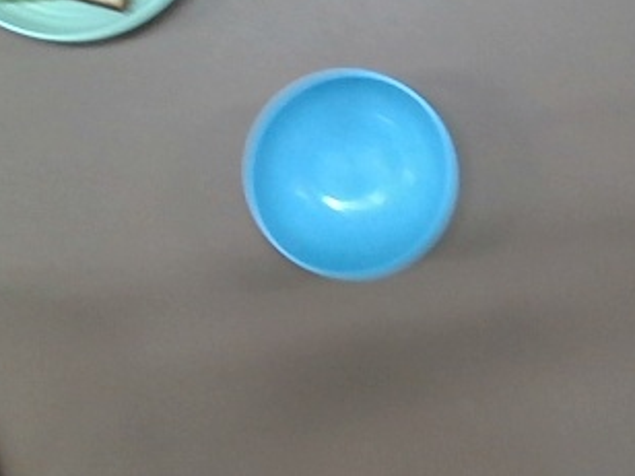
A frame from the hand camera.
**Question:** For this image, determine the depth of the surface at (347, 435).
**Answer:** ~24.0 in

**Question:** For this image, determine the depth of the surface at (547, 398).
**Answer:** ~23.2 in

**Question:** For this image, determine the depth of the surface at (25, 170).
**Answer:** ~23.1 in

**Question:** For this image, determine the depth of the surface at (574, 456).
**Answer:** ~23.5 in

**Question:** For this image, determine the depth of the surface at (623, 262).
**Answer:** ~22.3 in

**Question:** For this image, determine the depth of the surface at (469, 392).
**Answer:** ~23.4 in

